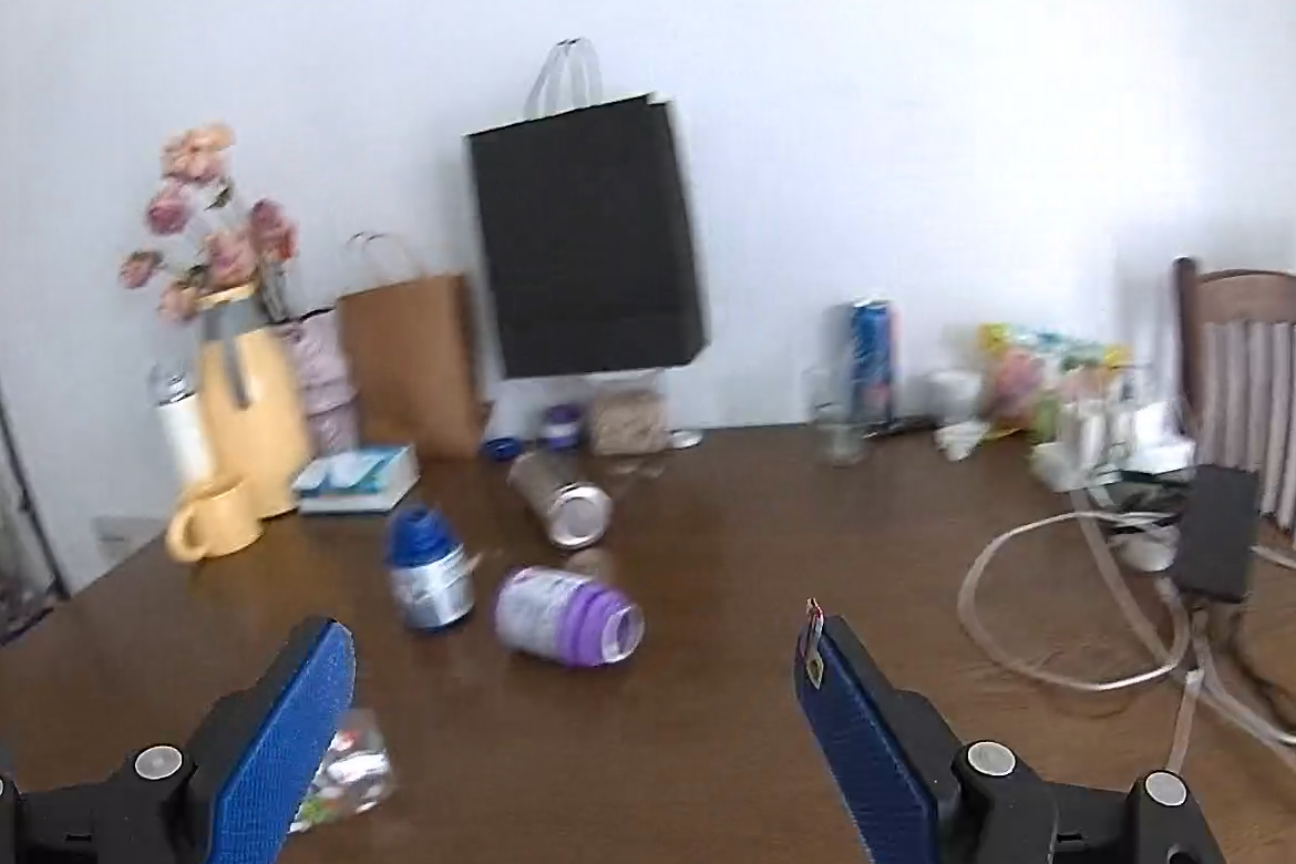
If the yellow mug at (218, 516) is handed over to where the purple jar at (563, 616) sits, which way does it travel in the image, right or left? Right
Stitching this image onto the right end of a panorama, would the brown paper bag at (403, 331) sit nearer the stitch line than the far edge? Yes
For a vector drawn from the purple jar at (563, 616) to the yellow mug at (218, 516) in image coordinates, does its horizontal component point left or right? Left
Rebuilding this photo as paper cutout layers, should the purple jar at (563, 616) be placed in front of the yellow mug at (218, 516)? Yes
Lowering the maximum range of a depth filter until one of the yellow mug at (218, 516) or the purple jar at (563, 616) is dropped, which goes first? The yellow mug
